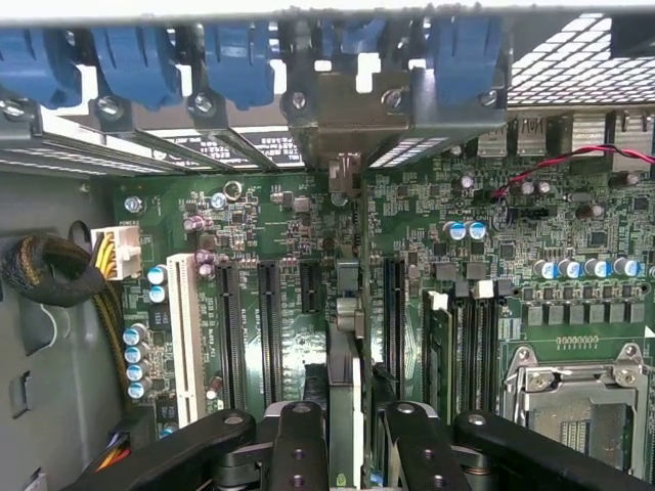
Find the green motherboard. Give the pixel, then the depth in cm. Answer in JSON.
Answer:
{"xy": [276, 236], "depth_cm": 19.8}

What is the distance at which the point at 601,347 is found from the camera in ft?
0.673

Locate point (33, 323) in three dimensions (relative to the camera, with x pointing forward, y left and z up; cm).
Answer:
(15.0, 11.0, -2.8)

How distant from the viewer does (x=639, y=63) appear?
10.9 cm

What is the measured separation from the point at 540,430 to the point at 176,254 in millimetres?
207

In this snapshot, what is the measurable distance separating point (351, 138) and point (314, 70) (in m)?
0.020

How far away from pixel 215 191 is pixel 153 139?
95mm

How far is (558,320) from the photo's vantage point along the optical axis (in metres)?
0.197

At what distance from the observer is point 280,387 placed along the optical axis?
205mm

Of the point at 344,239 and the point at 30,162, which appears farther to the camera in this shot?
the point at 344,239

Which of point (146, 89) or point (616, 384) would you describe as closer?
point (146, 89)

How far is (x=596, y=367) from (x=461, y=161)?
0.127 meters

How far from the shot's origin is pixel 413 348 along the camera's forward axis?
20.4 cm

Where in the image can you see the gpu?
[345,378]

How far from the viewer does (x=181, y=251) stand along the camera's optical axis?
197mm

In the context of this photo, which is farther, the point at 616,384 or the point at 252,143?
the point at 616,384

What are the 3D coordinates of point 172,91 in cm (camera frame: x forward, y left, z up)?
(7.8, 3.0, 3.1)

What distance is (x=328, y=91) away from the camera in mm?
86

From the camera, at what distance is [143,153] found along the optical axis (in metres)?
0.129

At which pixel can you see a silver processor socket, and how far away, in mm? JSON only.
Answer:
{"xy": [574, 400], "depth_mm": 204}
